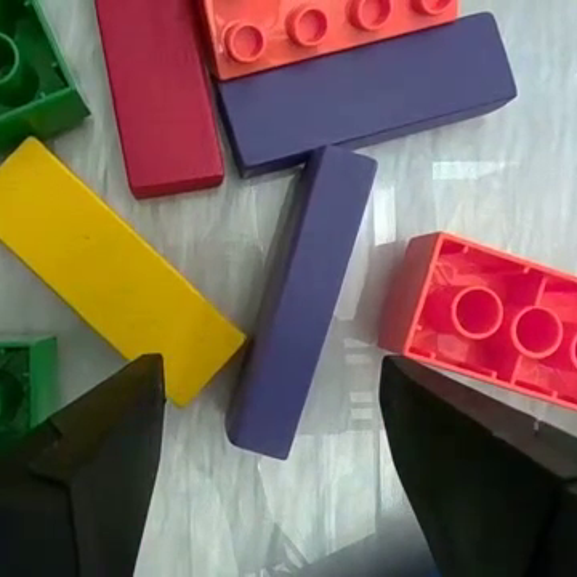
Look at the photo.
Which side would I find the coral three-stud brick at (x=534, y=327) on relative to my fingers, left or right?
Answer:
right
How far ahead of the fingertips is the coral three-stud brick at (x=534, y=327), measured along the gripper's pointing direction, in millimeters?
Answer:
25
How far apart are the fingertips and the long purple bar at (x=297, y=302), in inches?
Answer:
1.0
